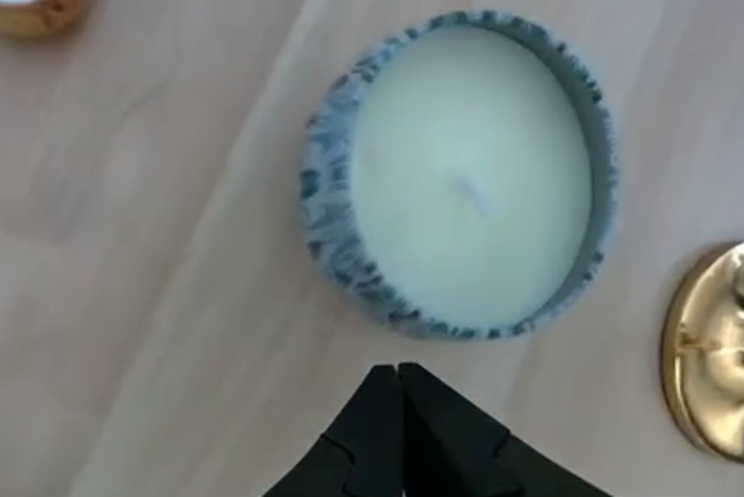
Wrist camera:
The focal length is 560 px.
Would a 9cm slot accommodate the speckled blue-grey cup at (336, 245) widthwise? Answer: yes
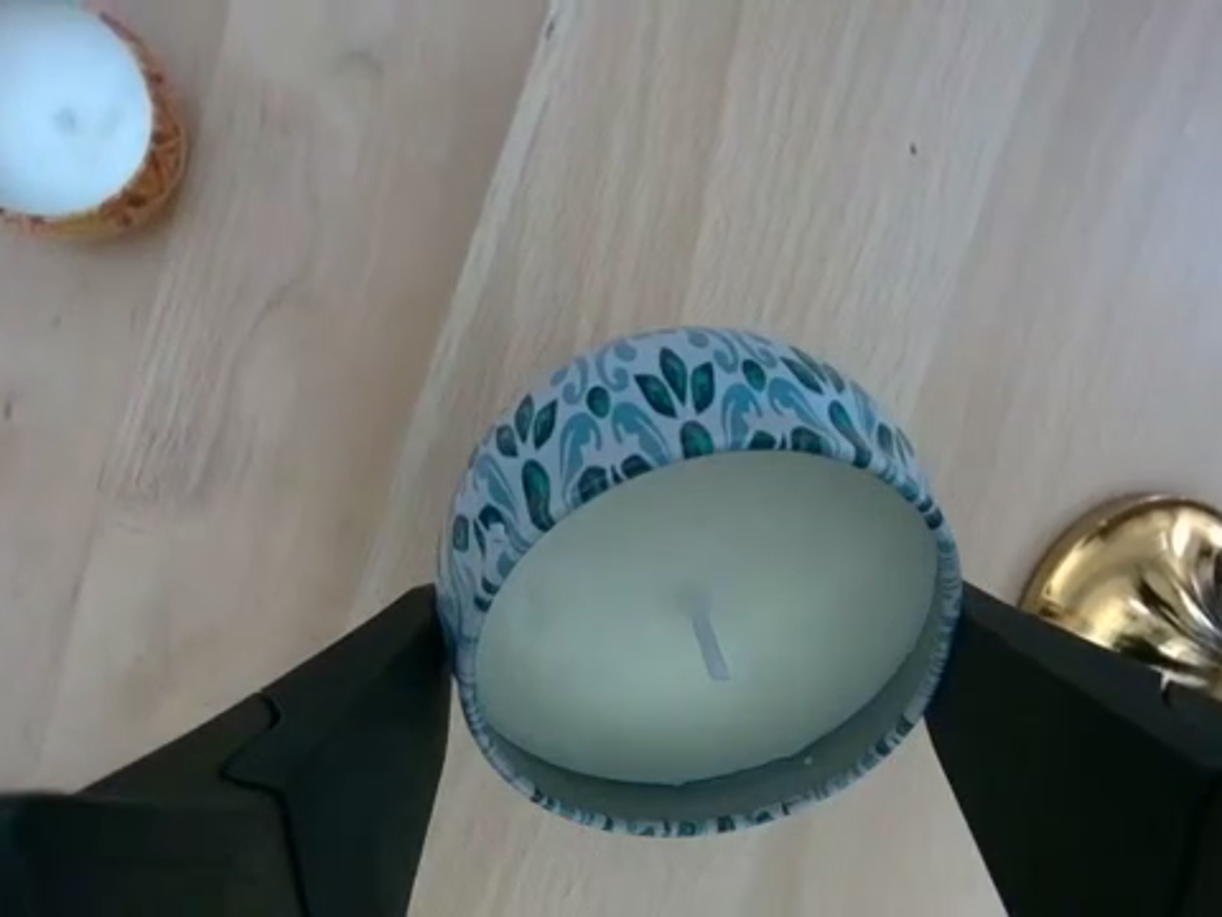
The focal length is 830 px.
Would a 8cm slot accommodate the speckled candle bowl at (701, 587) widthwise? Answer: yes
